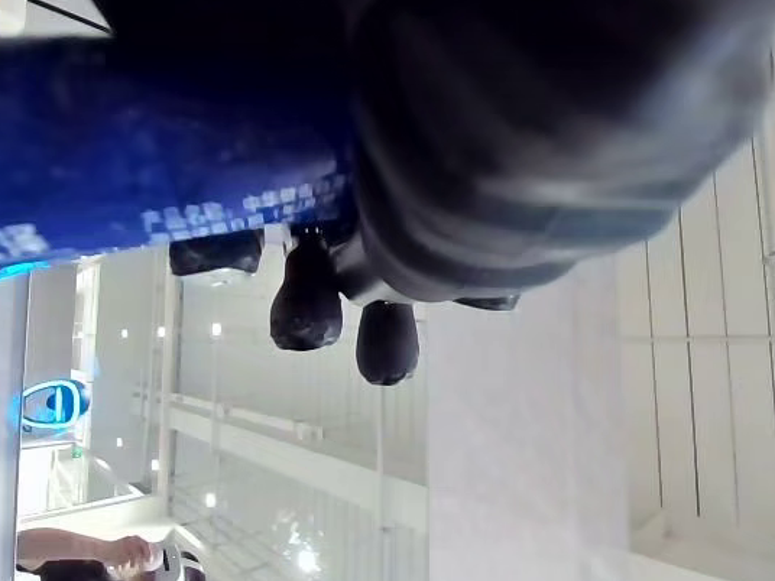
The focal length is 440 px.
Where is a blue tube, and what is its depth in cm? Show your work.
Position in the image: (46, 152)
Opposite edges: (111, 41), (126, 247)
Size in pixels = √((126 - 111)² + (247 - 41)²) = 207 px
Actual size ≈ 3.0 cm
Depth = focal length × actual size / size in pixels = 440 × 3.0 / 207 = 6.4 cm
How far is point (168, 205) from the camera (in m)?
0.07
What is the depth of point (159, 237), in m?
0.07
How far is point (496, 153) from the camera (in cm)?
6.1
